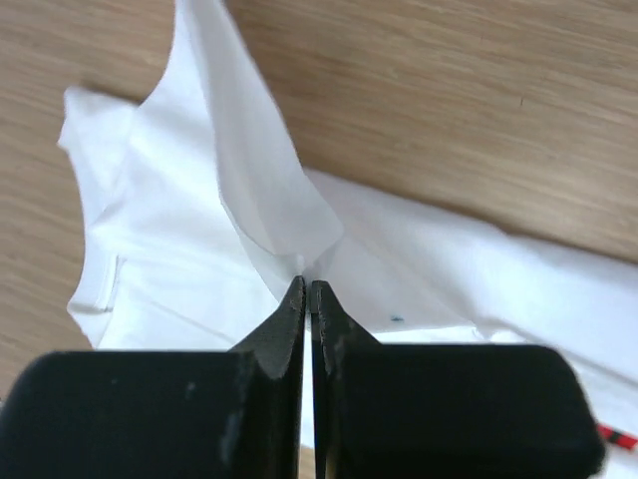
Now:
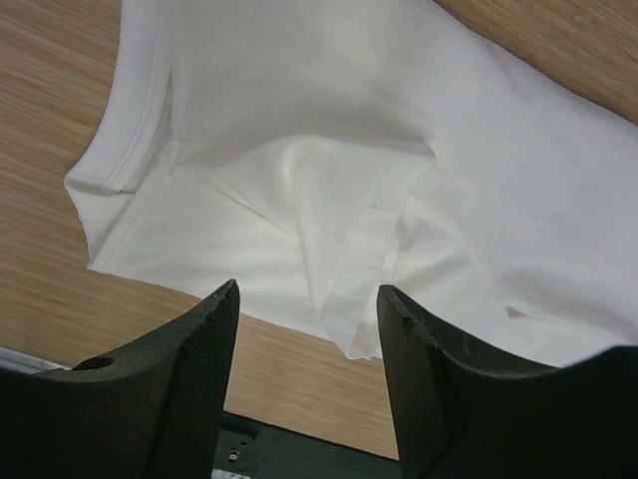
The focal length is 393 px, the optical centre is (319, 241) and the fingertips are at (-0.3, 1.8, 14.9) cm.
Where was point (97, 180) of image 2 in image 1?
[89, 302]
